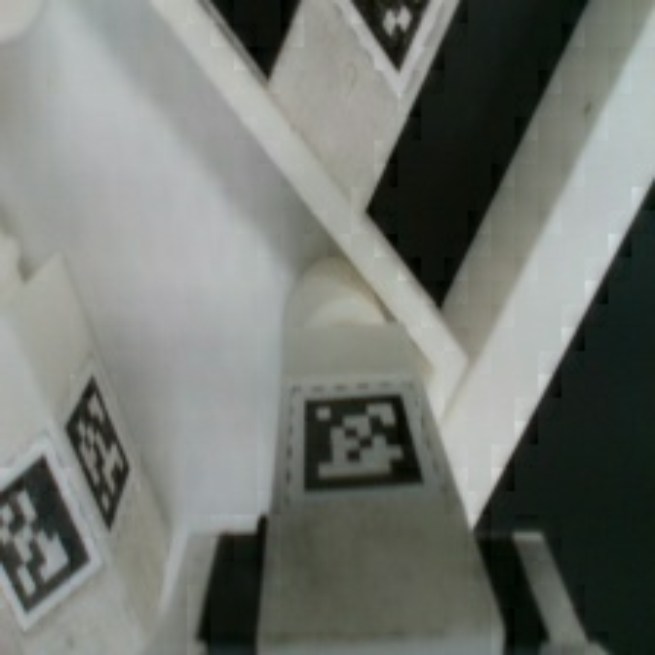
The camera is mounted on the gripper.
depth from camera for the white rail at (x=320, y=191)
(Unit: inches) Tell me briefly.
Around 5 in.
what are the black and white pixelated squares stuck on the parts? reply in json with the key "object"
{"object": "fiducial marker tags"}
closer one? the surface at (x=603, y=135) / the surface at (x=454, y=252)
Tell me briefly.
The surface at (x=603, y=135), I think.
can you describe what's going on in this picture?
it's a close, slightly blurry view of several pale parts, some with square black and white markers on them. one marked piece with a rounded end sits between dark gripper pads at the bottom. long white strips meet at a corner on the right, with a dark background beyond them.
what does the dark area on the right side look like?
it looks like a plain, very dark surface behind the white pieces.
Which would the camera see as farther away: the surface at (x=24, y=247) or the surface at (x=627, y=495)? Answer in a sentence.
It would be the surface at (x=627, y=495).
